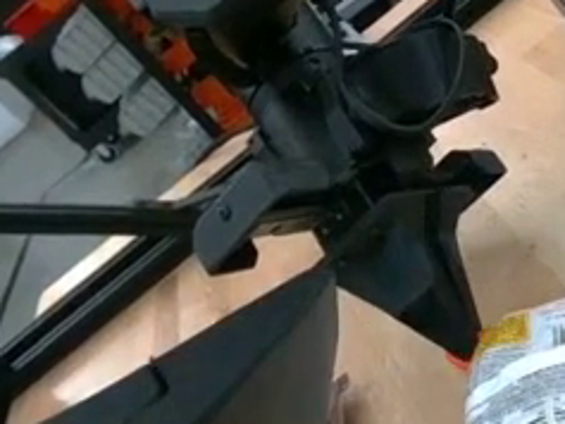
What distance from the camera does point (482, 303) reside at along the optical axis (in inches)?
15.52

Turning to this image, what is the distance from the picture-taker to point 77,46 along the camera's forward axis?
2.74 m

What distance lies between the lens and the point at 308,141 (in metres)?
0.34

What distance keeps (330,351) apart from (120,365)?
0.56 meters

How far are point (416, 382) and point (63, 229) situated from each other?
385 millimetres

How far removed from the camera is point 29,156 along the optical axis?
5.13 m

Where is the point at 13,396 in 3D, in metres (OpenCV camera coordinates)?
(-0.224, 0.157, 0.733)

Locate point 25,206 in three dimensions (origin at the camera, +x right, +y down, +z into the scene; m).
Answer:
(-0.202, -0.006, 0.679)

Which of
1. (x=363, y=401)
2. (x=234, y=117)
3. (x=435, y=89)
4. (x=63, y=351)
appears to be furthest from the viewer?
(x=234, y=117)

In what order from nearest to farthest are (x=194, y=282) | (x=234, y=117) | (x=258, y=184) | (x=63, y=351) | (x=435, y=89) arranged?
(x=258, y=184)
(x=435, y=89)
(x=194, y=282)
(x=63, y=351)
(x=234, y=117)

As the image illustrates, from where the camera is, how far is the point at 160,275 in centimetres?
70.9

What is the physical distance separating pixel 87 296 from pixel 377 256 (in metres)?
0.47

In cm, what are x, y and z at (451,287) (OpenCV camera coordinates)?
(7.5, 3.3, 33.6)

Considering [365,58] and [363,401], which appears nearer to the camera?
[365,58]

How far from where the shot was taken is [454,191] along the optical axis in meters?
0.35

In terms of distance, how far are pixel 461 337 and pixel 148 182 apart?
3401mm

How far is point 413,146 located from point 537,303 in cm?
10.1

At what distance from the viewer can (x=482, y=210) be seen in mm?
449

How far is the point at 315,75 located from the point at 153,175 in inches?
134.01

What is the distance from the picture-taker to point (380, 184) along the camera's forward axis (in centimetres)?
33.7

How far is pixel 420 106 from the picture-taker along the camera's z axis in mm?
326

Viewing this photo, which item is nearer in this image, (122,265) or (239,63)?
(239,63)

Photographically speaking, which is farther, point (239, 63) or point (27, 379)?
point (27, 379)
